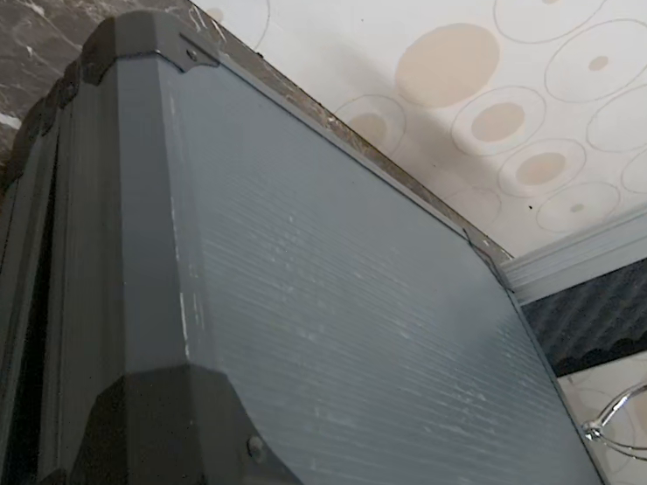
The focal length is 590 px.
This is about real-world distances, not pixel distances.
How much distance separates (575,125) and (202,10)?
18.24 inches

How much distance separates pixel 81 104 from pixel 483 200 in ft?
2.202

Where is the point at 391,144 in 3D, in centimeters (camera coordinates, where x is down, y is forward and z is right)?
(-11.1, 70.3, 7.4)

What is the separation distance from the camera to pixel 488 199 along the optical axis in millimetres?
819

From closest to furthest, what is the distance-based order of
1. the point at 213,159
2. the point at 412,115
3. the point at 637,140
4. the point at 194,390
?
the point at 194,390 → the point at 213,159 → the point at 412,115 → the point at 637,140

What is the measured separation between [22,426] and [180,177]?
8.4 centimetres

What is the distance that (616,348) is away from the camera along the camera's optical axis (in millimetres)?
588

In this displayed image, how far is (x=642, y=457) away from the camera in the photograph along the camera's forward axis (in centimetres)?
82.0

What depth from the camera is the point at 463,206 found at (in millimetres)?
821

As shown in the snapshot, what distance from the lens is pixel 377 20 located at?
560 mm

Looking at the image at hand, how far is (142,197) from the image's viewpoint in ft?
0.557

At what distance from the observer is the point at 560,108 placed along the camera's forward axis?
27.32 inches

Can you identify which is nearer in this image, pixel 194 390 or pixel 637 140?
pixel 194 390

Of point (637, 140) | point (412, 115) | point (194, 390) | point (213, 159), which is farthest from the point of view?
point (637, 140)

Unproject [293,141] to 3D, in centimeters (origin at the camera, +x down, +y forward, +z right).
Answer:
(-4.6, 27.5, -1.6)

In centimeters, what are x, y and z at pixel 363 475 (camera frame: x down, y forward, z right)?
(6.3, 18.0, 1.0)

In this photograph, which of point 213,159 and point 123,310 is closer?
point 123,310

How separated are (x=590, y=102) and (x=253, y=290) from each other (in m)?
0.621

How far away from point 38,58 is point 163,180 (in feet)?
0.624

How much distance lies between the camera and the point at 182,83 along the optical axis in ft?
0.712

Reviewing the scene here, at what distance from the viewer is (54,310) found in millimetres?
171

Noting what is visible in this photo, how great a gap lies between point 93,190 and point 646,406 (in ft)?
2.758
